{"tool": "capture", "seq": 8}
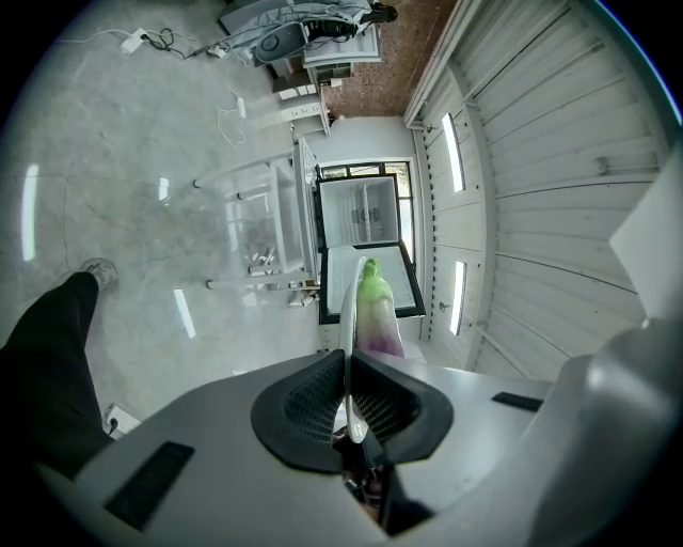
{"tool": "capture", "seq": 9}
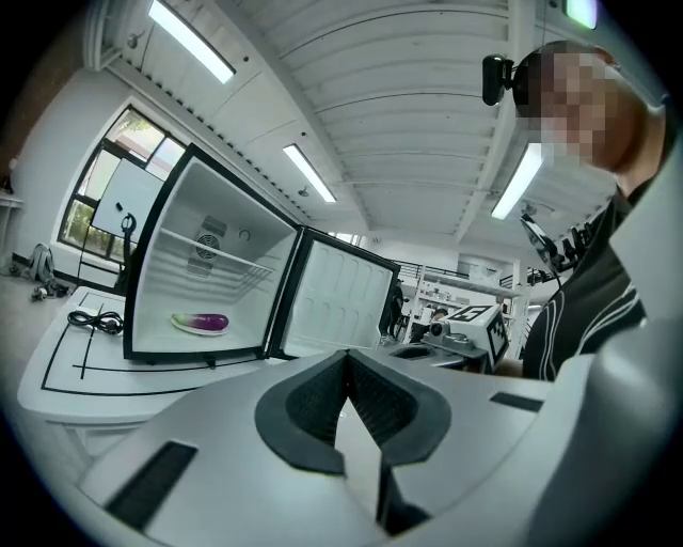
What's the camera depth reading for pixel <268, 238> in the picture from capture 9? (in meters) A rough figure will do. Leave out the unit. 0.6
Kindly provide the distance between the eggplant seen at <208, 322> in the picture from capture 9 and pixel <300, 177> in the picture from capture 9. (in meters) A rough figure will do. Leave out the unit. 3.3
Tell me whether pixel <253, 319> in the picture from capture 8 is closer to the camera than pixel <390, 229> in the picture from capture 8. Nope
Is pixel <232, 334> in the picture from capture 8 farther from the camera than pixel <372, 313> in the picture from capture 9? Yep
